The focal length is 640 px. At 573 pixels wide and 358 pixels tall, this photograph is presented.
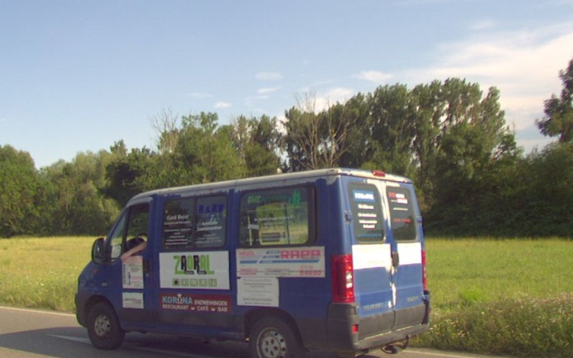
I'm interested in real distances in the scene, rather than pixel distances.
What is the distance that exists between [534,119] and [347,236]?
45.0 meters

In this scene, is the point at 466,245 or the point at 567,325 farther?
the point at 567,325

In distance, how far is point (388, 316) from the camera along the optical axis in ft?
19.6

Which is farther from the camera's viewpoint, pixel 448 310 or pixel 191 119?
pixel 191 119

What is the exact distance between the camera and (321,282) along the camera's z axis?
20.5 feet

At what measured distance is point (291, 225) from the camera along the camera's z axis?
6.47 metres

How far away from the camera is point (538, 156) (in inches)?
1695

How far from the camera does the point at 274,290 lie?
6.54 metres

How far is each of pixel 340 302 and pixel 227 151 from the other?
2604 inches

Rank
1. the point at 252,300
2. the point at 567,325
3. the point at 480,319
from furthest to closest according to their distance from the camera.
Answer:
the point at 567,325, the point at 252,300, the point at 480,319

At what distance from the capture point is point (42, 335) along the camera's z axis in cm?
949

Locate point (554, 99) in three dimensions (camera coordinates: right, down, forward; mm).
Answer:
(18355, -5189, 47605)

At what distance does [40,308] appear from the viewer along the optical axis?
13.4 m

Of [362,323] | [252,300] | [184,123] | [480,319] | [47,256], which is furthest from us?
[184,123]

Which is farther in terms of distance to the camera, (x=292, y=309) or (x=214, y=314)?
(x=214, y=314)

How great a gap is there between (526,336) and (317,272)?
2.10 meters

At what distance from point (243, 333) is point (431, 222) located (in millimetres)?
2312

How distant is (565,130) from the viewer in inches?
1708

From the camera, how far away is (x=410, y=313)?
5729 mm

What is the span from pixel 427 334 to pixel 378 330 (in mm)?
466

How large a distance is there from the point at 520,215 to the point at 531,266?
0.55 metres

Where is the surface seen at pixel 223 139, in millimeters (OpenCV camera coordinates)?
(-6790, -4093, 68012)

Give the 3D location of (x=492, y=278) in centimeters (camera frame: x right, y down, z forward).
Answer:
(182, 88, 592)
